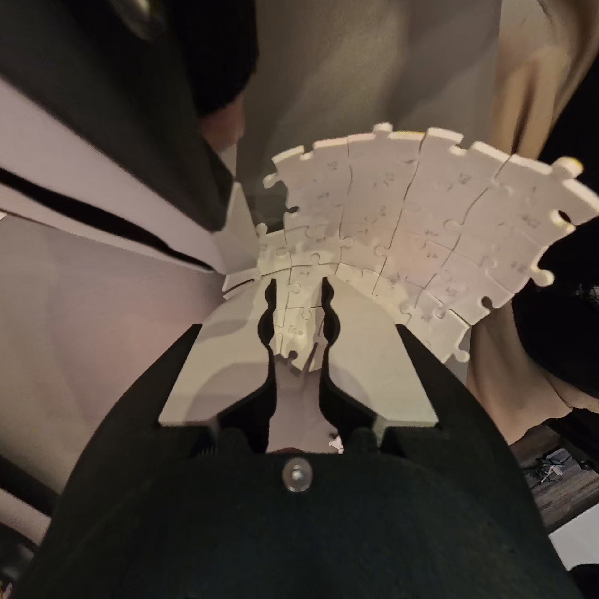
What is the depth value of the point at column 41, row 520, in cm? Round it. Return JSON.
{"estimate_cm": 15}
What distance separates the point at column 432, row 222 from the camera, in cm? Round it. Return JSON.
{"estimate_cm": 11}
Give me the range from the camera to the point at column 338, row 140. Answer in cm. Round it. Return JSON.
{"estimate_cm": 9}
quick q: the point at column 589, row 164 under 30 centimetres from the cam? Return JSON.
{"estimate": true}
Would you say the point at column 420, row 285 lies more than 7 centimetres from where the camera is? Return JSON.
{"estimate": true}
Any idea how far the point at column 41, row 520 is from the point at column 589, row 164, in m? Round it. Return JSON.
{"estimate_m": 0.41}
